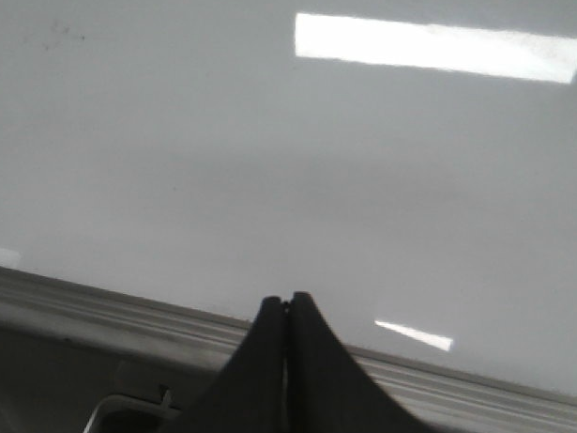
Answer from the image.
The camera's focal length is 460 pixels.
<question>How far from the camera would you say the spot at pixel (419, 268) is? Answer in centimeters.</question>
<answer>16.8 cm</answer>
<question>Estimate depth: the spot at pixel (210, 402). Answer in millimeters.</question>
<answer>71 mm</answer>
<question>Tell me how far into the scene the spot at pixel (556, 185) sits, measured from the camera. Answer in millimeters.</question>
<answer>165 mm</answer>
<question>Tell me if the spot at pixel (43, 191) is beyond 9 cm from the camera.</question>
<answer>Yes</answer>
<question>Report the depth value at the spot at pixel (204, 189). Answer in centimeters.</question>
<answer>17.6 cm</answer>
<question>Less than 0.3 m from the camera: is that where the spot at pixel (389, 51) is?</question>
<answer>Yes</answer>
